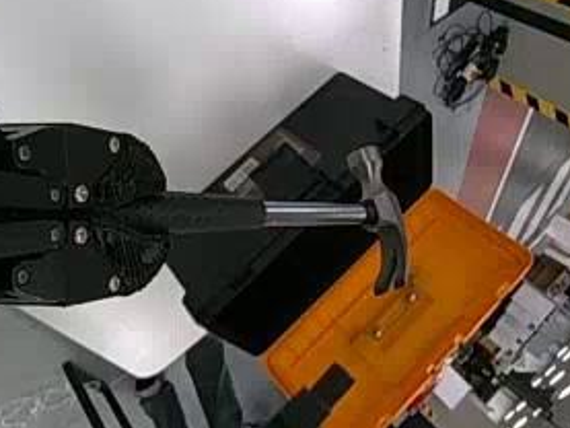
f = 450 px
The orange lid at x=449, y=268 and pixel x=165, y=420: which of them is farther from the lens? Answer: Pixel x=165, y=420.
Quick one: pixel x=208, y=167 nearer the lens than pixel x=490, y=171? True or false? Answer: True.
If I'm looking through this camera, how far away is pixel x=258, y=136? A rough figure will do. Answer: 0.6 meters.
Pixel x=258, y=136 from pixel x=490, y=171, distance? A rough figure will do. Answer: 3.8 meters.
From the camera, how far is pixel x=568, y=173? A rough figure will do. Answer: 6.4 meters.
